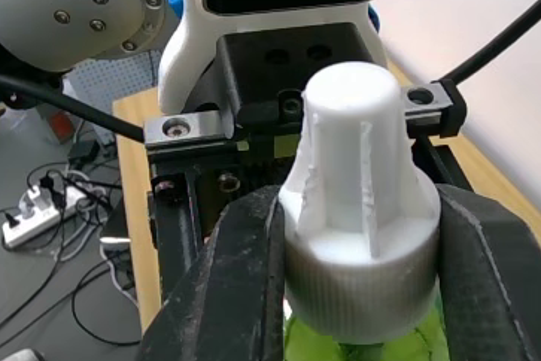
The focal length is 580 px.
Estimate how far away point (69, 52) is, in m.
0.215
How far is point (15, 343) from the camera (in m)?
1.195
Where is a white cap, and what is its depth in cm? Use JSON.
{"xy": [362, 211], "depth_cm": 8.4}
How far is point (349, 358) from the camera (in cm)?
10.6
